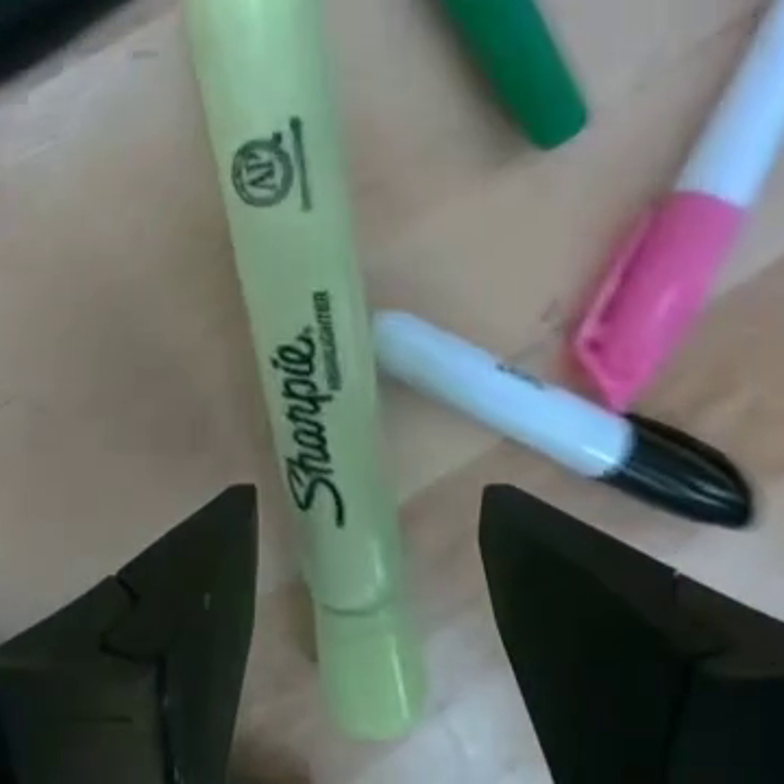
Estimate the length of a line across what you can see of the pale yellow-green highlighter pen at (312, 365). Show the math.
True size ≈ 1.7 cm
Endpoints: (260, 373), (374, 356)
Size in the image = sqrt((374 - 260)^2 + (373 - 356)^2) = 115 px
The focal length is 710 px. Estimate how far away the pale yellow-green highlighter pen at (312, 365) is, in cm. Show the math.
Depth = focal length * true size / size in the image = 710 * 1.7 / 115 = 10.5 cm
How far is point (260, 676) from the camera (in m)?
0.13
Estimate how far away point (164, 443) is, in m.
0.11
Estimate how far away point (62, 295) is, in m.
0.10
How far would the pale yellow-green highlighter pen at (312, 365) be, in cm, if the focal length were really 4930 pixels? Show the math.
Depth = focal length * true size / size in the image = 4930 * 1.7 / 115 = 72.9 cm
